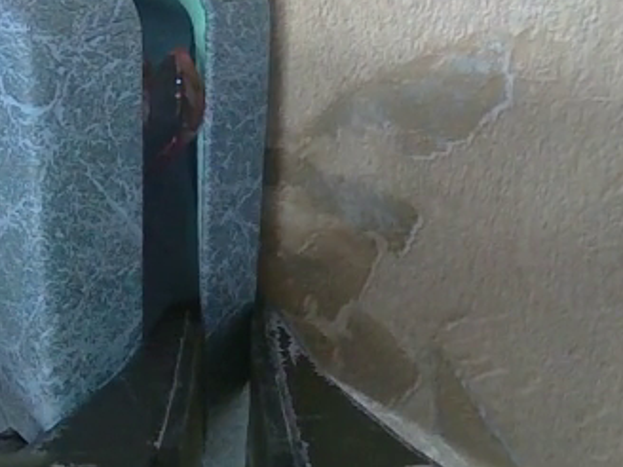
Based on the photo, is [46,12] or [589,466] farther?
[589,466]

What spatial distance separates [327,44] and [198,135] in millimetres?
24

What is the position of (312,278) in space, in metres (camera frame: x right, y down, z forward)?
(0.000, 0.008, 0.142)

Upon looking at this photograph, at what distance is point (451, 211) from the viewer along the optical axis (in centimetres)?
12.4

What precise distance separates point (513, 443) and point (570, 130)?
0.052 metres

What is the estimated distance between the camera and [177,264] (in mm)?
125

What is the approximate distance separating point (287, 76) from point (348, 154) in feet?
0.051

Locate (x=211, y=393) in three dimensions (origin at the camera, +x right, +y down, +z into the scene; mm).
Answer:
(-17, 26, 135)

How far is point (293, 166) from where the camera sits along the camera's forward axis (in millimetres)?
136

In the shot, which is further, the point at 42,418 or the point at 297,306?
the point at 297,306

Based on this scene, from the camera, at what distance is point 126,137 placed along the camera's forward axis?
0.106 m

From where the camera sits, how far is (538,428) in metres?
0.130

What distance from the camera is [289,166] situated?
13.6cm

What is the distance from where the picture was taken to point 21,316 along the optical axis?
11.1 centimetres

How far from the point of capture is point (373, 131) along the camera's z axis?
0.126m

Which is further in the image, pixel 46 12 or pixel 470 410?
pixel 470 410

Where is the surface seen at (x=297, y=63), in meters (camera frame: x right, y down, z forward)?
(-0.002, -0.026, 0.128)

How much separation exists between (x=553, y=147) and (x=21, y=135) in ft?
0.226

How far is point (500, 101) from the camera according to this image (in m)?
0.114

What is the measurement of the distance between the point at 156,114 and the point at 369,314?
0.049 meters

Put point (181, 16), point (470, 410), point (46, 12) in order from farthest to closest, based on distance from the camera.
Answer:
point (470, 410) → point (181, 16) → point (46, 12)

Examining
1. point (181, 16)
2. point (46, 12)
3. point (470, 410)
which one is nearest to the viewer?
point (46, 12)
